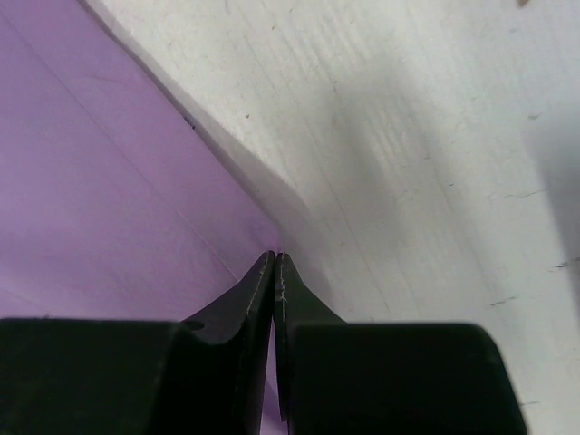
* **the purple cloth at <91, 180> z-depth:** 7 inches
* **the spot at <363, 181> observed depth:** 6 inches
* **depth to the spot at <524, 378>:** 7 inches
